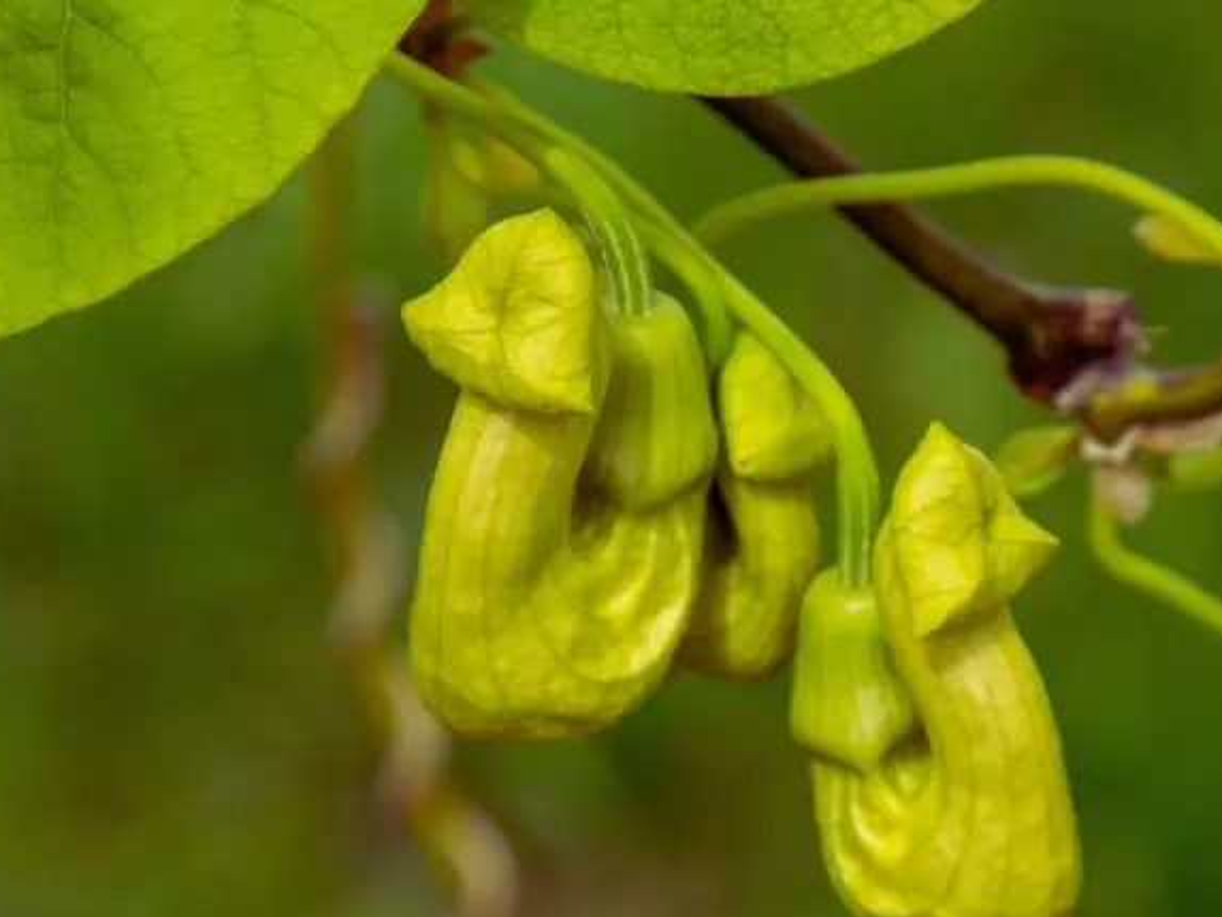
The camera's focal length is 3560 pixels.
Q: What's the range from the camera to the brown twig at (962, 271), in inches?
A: Its depth is about 8.9 in.
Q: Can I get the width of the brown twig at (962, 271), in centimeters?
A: Somewhere near 0.3 cm.
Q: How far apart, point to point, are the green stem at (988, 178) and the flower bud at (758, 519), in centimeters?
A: Best guess: 2.7 cm.
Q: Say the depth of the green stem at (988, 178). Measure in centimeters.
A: Somewhere near 22.0 cm.
